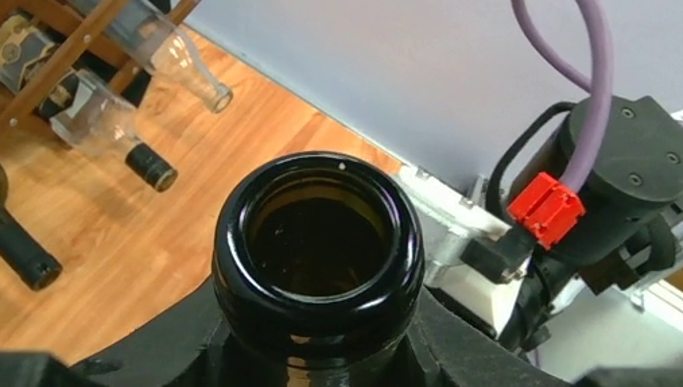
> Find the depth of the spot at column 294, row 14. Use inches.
34.2 inches
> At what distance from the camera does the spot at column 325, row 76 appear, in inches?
36.1 inches
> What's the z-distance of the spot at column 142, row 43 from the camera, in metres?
0.582 metres
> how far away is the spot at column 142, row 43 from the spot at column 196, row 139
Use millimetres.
171 millimetres
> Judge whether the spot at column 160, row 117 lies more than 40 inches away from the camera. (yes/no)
no
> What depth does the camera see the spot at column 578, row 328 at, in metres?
0.815 metres
